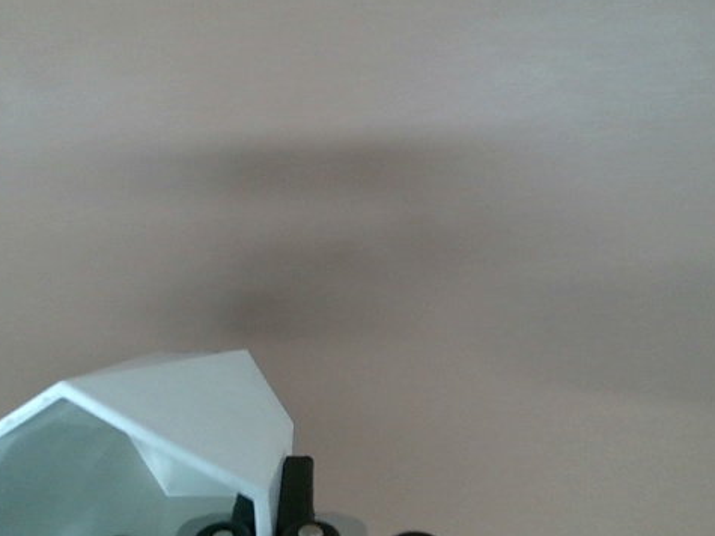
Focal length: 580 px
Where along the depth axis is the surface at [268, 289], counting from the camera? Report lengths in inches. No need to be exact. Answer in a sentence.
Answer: Measured from the camera, the surface at [268, 289] is 15 inches away.
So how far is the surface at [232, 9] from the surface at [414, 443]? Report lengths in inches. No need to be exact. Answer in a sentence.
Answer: The segment joining the surface at [232, 9] and the surface at [414, 443] has a length of 11 inches.
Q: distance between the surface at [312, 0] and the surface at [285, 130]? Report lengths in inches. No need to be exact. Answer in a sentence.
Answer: The Euclidean distance from the surface at [312, 0] to the surface at [285, 130] measures 3 inches.
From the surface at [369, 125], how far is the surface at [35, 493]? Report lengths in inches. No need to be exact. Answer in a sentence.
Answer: The estimated distance from the surface at [35, 493] to the surface at [369, 125] is 10 inches.
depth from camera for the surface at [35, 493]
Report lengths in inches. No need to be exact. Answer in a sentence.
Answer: The distance between the lens and the surface at [35, 493] is 6 inches.
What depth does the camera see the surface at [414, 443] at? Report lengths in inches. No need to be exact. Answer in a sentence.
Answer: The distance from the camera to the surface at [414, 443] comes out to 15 inches.
